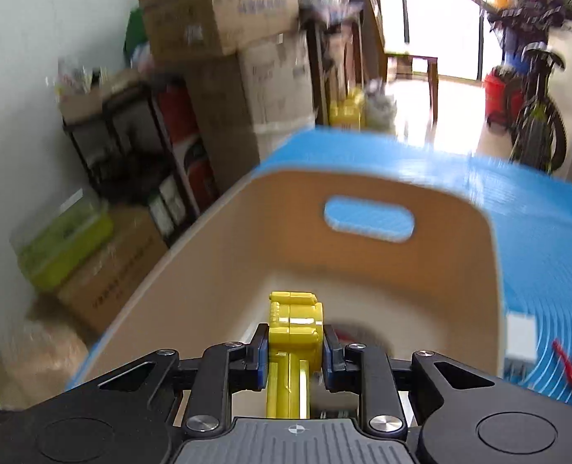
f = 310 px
proximity winner point (x=345, y=281) vs point (x=148, y=302):
Point (x=148, y=302)
range delta point (x=46, y=278) minus point (x=529, y=225):
33.9 cm
point (x=360, y=23) camera distance:
149.4 cm
viewer distance to point (x=299, y=233):
29.6 cm
